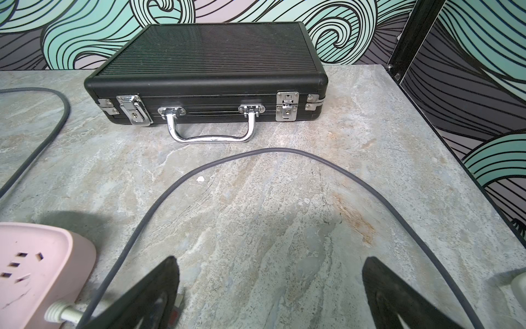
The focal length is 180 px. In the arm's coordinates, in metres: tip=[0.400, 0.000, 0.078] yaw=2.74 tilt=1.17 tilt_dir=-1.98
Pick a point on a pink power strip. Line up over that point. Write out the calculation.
Pink power strip: at (53, 273)
Going straight down, the gripper lands at: (266, 292)
Gap right in the image ≈ -0.152 m
Gap up in the image ≈ 0.004 m
Image right, in the arm's axes = (cos(yaw), sin(yaw)) = (cos(2.74), sin(2.74)) = (-0.920, 0.391)
Image up, in the arm's axes = (-sin(yaw), cos(yaw)) = (-0.391, -0.920)
Move = gap right × image right + gap up × image up = -0.152 × (-0.920, 0.391) + 0.004 × (-0.391, -0.920) = (0.138, -0.063) m
Goal = tip + move = (0.400, 0.000) + (0.138, -0.063) = (0.538, -0.063) m
Length of the move = √(0.138² + (-0.063)²) = 0.152 m
Lined up already (within 0.02 m)? 0.152 ≥ 0.02, so no
